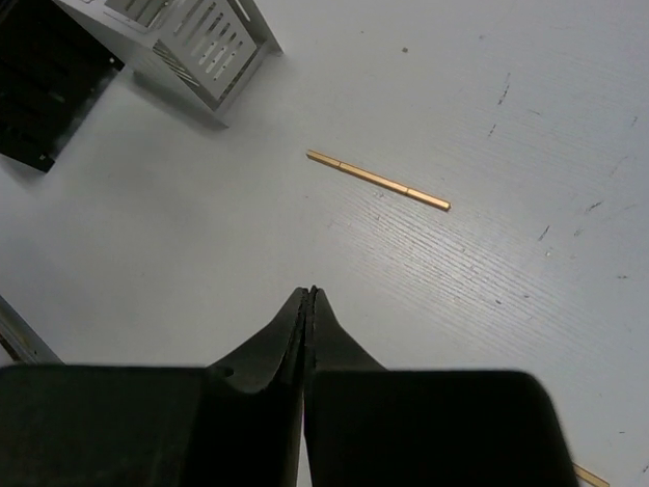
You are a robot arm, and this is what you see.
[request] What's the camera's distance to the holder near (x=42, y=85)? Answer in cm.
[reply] 48.5 centimetres
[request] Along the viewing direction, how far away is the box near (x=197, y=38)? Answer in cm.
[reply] 38.5 centimetres
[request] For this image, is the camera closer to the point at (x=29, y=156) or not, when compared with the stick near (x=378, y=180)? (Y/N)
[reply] N
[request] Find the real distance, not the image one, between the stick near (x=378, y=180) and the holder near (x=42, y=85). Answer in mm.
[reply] 419 millimetres
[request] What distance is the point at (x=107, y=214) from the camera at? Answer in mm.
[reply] 491 millimetres
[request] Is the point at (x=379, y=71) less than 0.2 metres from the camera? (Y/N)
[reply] N
